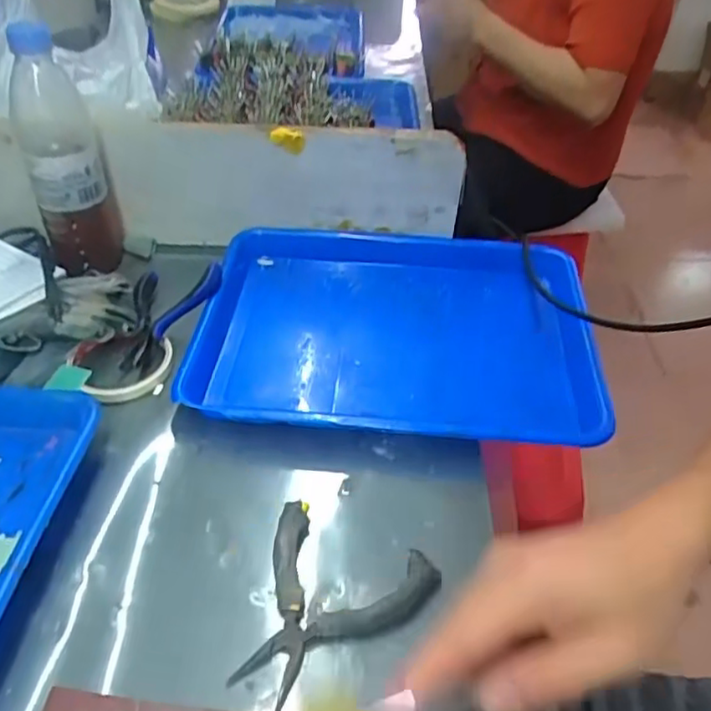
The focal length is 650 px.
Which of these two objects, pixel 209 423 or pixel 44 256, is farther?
pixel 44 256

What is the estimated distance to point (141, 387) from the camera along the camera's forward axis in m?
0.525

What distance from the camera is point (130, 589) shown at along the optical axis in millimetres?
405

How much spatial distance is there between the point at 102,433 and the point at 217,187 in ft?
0.865

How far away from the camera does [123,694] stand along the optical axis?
363 millimetres

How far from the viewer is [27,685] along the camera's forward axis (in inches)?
14.03

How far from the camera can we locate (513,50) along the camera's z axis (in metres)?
0.921

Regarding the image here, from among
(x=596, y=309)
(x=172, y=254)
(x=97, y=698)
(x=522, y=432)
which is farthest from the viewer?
(x=596, y=309)

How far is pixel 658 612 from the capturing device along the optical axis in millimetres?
286

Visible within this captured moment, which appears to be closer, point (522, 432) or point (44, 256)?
point (522, 432)

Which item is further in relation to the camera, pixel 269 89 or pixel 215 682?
pixel 269 89

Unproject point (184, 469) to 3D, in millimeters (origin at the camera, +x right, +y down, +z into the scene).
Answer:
(-126, 84, 479)

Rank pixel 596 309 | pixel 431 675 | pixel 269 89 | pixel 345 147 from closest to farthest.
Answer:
1. pixel 431 675
2. pixel 345 147
3. pixel 269 89
4. pixel 596 309

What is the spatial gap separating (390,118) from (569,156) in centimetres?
29.4

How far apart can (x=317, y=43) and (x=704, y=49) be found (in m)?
1.253

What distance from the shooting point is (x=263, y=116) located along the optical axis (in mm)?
791

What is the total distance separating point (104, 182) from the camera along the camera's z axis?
1.972ft

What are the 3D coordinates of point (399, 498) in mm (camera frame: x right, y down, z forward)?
(31, 102, 467)

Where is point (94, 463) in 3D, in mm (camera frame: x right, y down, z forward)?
(-186, 77, 467)

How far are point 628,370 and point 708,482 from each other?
884mm

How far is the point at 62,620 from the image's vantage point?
0.384 meters

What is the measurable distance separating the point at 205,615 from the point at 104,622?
0.197ft

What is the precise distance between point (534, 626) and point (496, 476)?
451 mm
